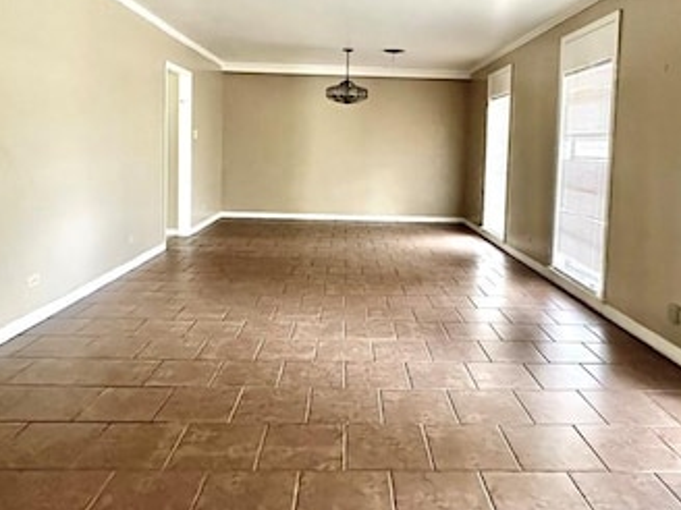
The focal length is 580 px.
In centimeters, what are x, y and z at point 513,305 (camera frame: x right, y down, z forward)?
(139, 37, 466)

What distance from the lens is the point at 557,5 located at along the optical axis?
15.7 feet

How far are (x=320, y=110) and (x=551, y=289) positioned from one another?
5.35 metres

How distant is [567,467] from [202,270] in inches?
163

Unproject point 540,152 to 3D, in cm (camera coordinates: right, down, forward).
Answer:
(210, -110, 587)

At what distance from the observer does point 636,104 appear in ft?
12.6

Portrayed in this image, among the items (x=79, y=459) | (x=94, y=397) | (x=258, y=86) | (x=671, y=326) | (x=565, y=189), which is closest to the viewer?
(x=79, y=459)

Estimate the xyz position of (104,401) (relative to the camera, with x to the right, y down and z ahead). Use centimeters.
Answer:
(-111, 67, 293)

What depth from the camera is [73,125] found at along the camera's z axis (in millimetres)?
4296

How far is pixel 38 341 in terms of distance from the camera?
3.71m

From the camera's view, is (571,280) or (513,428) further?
(571,280)

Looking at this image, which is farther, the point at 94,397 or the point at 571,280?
the point at 571,280

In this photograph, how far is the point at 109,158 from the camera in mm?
4989

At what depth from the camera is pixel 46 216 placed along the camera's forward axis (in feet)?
13.3

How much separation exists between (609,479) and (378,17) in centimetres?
453

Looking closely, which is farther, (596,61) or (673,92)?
(596,61)

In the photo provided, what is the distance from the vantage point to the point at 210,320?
419cm

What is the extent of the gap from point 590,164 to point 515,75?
240 cm

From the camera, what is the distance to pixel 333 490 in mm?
2229

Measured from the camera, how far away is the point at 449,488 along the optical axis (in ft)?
7.34

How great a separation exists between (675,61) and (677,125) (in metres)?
0.40

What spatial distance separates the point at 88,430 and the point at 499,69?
6589 millimetres

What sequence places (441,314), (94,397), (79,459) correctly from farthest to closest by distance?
(441,314), (94,397), (79,459)
